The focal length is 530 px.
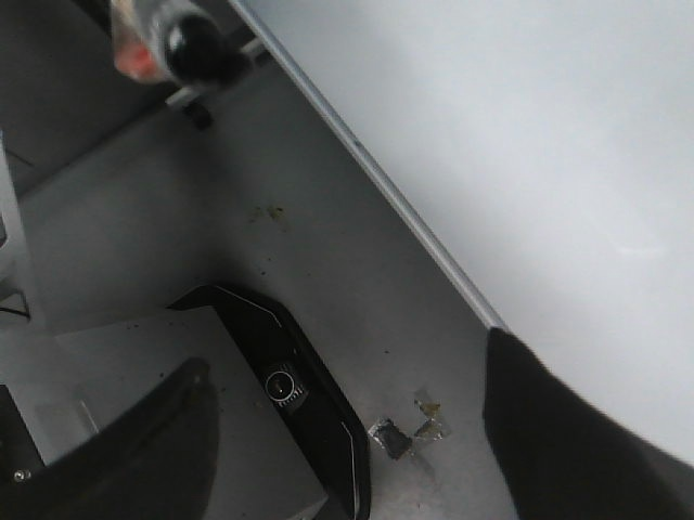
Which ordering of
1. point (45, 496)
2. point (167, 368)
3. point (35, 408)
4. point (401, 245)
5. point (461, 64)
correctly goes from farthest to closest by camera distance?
point (401, 245) > point (167, 368) > point (35, 408) > point (461, 64) > point (45, 496)

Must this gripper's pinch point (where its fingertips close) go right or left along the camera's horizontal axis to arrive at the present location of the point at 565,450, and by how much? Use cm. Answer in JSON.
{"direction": "right", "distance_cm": 2.9}

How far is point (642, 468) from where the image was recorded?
0.069m

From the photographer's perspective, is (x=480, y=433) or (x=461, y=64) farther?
(x=480, y=433)

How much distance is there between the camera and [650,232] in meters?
0.300

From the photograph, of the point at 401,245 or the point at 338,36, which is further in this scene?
the point at 401,245

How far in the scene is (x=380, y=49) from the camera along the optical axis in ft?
1.338

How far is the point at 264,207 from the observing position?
1.173 metres

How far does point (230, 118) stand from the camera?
1.231 m

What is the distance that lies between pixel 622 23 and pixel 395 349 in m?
0.852

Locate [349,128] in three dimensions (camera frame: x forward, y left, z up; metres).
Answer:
(0.475, -0.005, 0.106)

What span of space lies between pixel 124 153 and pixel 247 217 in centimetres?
33.8

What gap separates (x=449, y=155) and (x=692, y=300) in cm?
17.9

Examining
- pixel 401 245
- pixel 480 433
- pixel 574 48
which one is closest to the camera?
pixel 574 48

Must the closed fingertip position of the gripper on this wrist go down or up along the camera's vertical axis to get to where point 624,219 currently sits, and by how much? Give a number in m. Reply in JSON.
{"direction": "up", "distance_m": 0.048}

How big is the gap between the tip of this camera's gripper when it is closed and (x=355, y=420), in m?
0.938

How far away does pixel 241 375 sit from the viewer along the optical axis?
86.1 centimetres

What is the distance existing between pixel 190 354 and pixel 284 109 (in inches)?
25.47

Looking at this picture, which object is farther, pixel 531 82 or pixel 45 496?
pixel 531 82

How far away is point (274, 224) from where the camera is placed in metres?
1.160

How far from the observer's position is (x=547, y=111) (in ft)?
1.055

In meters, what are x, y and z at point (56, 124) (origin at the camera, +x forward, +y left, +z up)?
(1.128, 0.600, 0.259)

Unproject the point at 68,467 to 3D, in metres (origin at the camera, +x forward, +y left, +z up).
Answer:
(0.072, 0.037, -0.030)

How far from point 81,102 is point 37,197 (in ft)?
0.889

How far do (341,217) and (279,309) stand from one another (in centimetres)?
23.8

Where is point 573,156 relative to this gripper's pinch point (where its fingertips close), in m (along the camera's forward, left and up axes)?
(0.202, -0.133, 0.086)

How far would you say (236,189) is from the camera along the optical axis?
1192 millimetres
